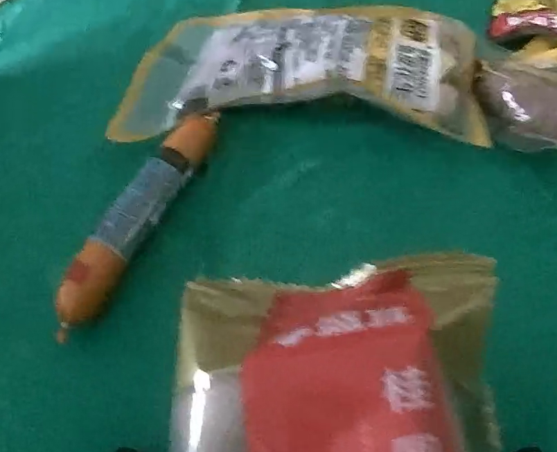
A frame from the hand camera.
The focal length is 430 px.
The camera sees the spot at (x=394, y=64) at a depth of 154 mm.
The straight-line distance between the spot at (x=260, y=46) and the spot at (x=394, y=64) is 58 mm.
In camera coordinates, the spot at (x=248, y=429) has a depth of 67 mm.
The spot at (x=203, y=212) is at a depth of 154 mm.
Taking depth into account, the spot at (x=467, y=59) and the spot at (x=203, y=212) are 126 mm apart.
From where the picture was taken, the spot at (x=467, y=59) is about 161 mm away.
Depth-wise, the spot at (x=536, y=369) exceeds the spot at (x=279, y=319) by 26 mm.
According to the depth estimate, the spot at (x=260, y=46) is 176 mm from the camera.
